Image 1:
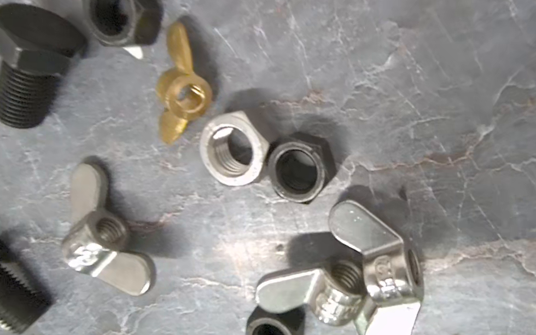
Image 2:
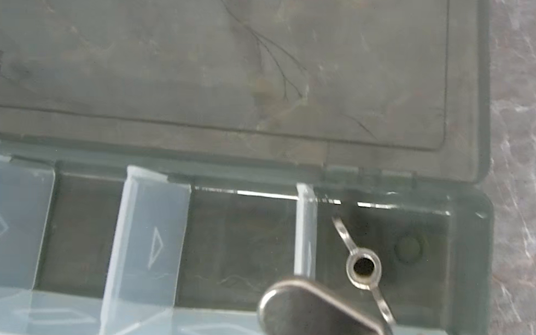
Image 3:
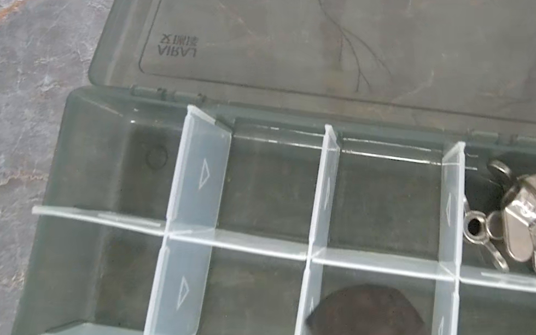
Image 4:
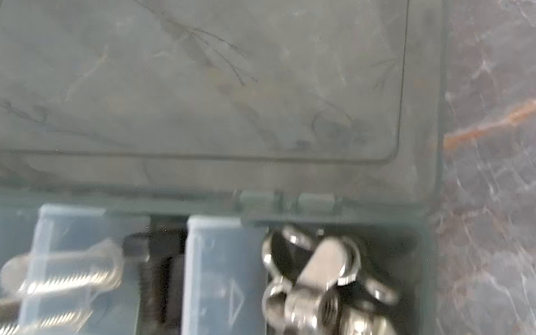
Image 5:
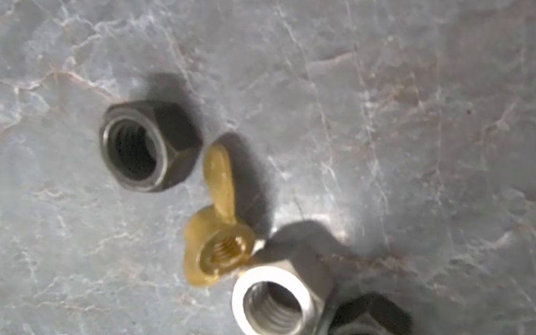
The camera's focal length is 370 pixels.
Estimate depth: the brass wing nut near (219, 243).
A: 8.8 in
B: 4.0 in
B: 4.0 in
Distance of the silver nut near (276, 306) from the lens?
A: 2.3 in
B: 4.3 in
B: 4.3 in
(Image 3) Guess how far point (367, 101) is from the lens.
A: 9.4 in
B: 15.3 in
A: 9.4 in
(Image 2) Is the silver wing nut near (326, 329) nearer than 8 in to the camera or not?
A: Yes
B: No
A: Yes
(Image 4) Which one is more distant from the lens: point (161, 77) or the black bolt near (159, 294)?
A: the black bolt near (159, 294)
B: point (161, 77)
B: point (161, 77)
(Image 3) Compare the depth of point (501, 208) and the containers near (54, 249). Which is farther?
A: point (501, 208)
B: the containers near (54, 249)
B: the containers near (54, 249)
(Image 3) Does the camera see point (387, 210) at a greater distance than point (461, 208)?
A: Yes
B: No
A: Yes
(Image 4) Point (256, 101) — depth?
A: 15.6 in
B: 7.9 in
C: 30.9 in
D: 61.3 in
B: 7.9 in
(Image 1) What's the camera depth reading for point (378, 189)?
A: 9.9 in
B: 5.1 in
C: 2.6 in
B: 5.1 in
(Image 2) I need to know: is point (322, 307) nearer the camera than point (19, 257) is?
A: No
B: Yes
B: Yes
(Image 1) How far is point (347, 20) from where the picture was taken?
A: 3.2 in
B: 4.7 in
B: 4.7 in
